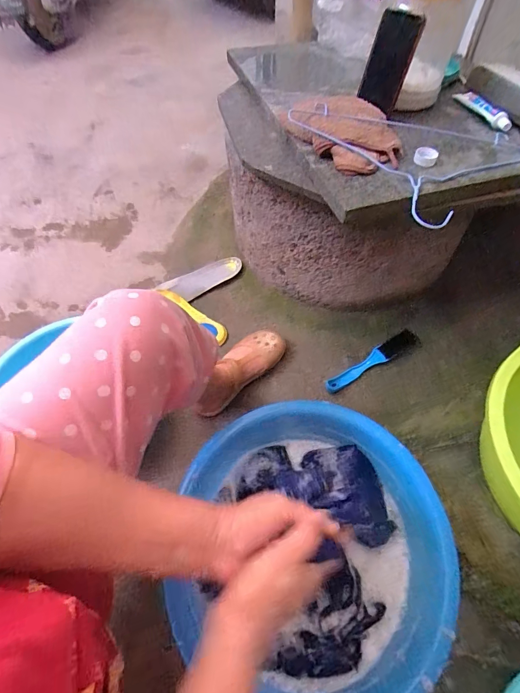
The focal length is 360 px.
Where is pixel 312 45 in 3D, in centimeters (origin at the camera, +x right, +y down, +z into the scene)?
(13.1, -75.7, 83.8)

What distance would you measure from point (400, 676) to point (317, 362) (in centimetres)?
50.5

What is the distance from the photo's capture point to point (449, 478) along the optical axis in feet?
2.247

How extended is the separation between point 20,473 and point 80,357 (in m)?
0.100

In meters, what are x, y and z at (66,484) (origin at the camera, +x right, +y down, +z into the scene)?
(-0.150, 0.105, 0.293)

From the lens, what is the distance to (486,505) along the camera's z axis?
658mm

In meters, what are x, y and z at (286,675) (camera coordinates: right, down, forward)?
(0.035, 0.424, 0.498)

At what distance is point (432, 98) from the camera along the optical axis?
64.5 centimetres

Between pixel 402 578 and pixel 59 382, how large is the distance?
0.554 metres

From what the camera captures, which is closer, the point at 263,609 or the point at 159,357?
the point at 263,609

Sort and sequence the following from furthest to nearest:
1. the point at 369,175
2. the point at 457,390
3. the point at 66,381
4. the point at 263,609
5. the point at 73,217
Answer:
the point at 73,217 → the point at 457,390 → the point at 369,175 → the point at 66,381 → the point at 263,609

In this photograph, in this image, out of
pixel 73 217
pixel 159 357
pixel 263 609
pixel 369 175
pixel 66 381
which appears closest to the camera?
pixel 263 609

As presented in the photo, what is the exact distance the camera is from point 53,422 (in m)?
0.323

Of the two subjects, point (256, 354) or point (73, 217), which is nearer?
point (256, 354)

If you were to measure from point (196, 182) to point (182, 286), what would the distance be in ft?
1.787

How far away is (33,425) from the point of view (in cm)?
32.1

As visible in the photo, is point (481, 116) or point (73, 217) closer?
point (481, 116)

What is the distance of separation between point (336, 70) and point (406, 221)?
1.519 ft

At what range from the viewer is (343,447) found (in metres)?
0.630

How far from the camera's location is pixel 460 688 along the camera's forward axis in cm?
57.4

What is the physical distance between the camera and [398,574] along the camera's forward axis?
0.561m

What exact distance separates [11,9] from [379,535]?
2.637m

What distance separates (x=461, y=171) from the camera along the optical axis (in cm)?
52.4
